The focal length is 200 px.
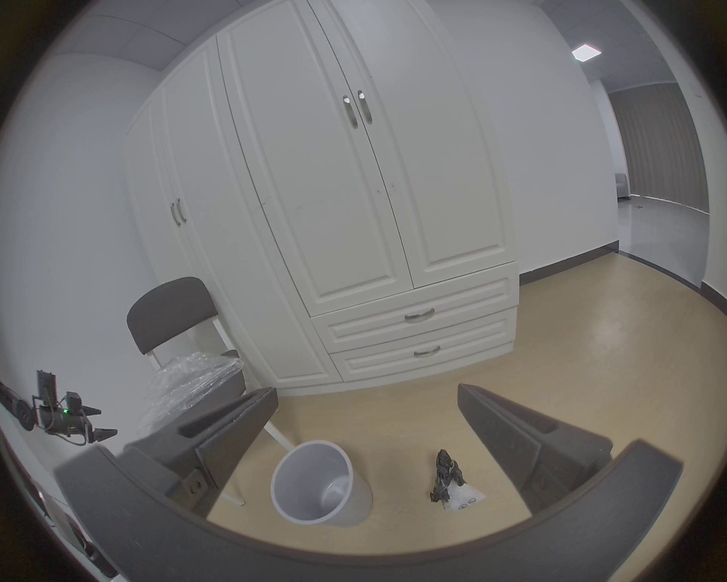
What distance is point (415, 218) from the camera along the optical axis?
22.38 inches

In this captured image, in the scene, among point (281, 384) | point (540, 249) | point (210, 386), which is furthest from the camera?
point (540, 249)

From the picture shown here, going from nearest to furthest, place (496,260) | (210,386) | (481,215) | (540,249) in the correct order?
(210,386)
(481,215)
(496,260)
(540,249)

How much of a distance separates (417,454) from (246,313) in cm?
84.3

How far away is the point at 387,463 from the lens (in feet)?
1.73

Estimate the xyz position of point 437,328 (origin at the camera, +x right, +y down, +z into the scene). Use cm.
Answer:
(28.0, 13.8, 70.5)

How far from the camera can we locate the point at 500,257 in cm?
58.7

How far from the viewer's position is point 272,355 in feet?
2.73

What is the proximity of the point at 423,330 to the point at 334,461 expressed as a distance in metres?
0.54

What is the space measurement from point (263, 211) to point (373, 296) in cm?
47.5

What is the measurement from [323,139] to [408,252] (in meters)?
0.44

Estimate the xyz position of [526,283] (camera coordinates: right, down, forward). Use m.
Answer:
(1.186, -0.059, 1.176)

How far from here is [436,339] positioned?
73.2cm

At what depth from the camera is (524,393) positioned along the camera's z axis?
555 millimetres

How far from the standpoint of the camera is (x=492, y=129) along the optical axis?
1.409 ft

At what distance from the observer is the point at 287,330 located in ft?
2.52

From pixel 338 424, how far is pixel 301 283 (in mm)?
607

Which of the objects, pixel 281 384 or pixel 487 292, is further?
pixel 281 384

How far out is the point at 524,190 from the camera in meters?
0.94

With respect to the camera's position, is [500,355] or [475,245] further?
[500,355]

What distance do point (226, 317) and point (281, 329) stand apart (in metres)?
0.28

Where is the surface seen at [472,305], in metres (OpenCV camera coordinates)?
(0.398, 0.049, 0.659)
